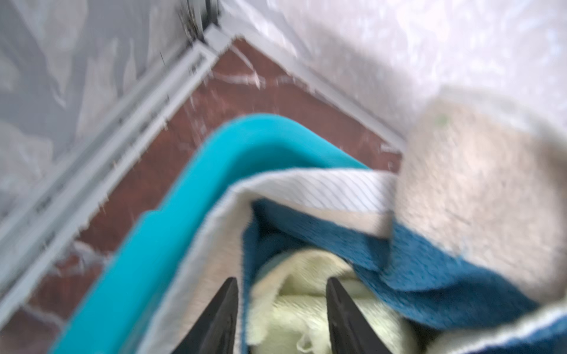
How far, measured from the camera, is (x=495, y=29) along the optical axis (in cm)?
15.7

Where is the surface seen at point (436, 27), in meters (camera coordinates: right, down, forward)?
(0.134, -0.121, 0.172)

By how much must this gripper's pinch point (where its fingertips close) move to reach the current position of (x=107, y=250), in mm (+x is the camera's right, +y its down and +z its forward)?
(-134, 3, 59)

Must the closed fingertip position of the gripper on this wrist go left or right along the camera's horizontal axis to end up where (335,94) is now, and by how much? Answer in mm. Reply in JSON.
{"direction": "right", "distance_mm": 67}

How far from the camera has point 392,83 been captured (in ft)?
0.751

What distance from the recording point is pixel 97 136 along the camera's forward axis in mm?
205

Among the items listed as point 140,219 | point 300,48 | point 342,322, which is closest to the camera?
point 342,322

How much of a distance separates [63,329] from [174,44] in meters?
0.275

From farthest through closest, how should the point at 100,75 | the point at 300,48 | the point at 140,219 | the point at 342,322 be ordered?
1. the point at 300,48
2. the point at 100,75
3. the point at 140,219
4. the point at 342,322

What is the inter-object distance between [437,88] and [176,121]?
0.268m

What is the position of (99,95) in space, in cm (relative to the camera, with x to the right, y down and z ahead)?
(-18.3, -7.5, 19.9)

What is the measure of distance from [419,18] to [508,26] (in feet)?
0.204

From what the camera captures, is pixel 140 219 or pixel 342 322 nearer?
pixel 342 322

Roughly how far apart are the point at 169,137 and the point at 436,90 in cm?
27.6

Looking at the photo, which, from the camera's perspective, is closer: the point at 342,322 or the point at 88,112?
the point at 342,322

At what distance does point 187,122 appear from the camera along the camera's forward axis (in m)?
0.190

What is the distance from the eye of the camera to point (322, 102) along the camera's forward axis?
236 mm

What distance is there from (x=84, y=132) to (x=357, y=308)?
0.280 m

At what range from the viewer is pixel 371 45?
20.7 centimetres

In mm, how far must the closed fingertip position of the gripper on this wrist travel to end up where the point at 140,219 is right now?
136

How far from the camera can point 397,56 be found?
20.4 centimetres

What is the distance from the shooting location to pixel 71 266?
146mm

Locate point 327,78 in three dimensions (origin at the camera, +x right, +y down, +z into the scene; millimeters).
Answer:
(59, -118, 257)

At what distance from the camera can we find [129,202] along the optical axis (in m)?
0.164

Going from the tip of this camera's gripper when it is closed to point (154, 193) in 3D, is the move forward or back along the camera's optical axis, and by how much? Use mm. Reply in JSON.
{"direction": "forward", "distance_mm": 76}

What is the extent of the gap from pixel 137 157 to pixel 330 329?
7.36 inches

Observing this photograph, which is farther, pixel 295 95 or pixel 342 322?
pixel 295 95
